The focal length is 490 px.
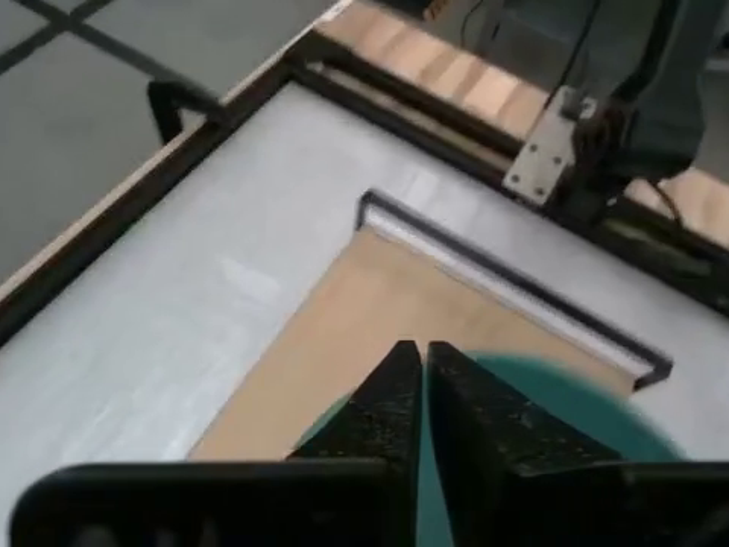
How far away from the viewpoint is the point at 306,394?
0.902 ft

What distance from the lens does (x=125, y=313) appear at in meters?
0.446

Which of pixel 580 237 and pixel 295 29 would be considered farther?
pixel 295 29

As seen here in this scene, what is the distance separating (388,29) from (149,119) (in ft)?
4.396

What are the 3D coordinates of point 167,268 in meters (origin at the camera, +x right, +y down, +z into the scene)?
(-0.187, -0.005, 0.473)

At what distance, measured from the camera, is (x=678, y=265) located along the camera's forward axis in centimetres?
49.6

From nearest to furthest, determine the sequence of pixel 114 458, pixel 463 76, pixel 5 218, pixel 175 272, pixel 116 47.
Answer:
pixel 114 458
pixel 175 272
pixel 463 76
pixel 5 218
pixel 116 47

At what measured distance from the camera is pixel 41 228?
146.9 cm

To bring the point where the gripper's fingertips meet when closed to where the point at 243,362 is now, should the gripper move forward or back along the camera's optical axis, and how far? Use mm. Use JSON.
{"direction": "forward", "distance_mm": 326}

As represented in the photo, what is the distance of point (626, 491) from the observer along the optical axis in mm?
35

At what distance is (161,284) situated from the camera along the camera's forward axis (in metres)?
0.464

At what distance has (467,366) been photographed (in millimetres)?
90

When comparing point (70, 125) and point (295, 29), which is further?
point (295, 29)

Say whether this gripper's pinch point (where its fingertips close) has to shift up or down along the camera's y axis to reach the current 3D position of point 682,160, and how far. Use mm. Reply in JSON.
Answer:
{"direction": "up", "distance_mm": 119}

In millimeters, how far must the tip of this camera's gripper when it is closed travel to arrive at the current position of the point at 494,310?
208

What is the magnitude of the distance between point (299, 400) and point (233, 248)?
25.6 centimetres

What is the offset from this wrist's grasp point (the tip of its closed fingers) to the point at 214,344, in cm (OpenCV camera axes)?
(-14.6, 4.3, 33.2)

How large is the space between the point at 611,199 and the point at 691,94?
116 millimetres

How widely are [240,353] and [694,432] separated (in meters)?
0.424

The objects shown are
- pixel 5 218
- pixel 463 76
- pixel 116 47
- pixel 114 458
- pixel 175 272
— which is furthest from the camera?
pixel 116 47

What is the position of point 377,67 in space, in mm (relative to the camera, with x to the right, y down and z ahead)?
(16, -254, 609)

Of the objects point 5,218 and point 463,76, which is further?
point 5,218

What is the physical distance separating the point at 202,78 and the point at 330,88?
4.837 feet

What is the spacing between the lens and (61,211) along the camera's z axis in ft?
4.946

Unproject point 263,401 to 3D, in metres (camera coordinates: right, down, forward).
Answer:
(-0.056, 0.071, 0.272)

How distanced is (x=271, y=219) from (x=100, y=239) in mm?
161

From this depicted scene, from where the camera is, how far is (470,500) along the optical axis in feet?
0.238
